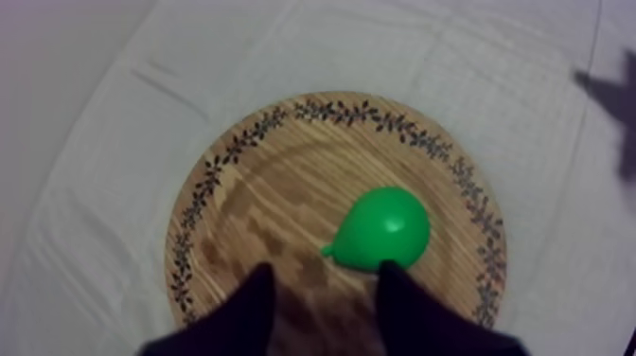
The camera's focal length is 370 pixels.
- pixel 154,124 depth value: 0.423 metres.
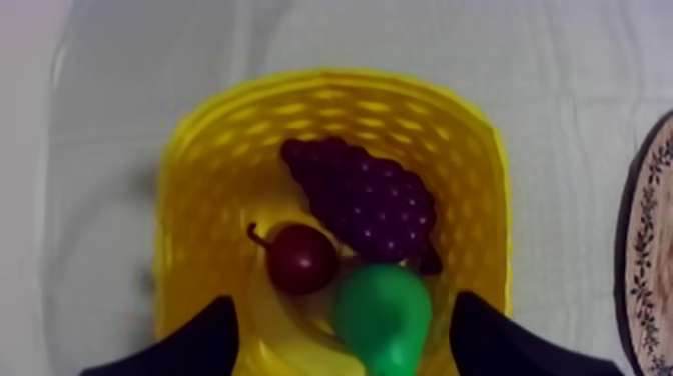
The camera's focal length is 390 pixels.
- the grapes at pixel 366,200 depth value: 0.257 metres.
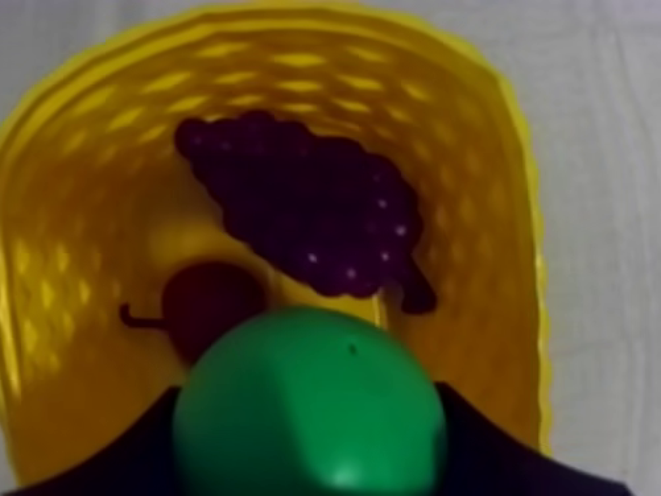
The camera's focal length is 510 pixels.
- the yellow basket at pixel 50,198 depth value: 0.186 metres.
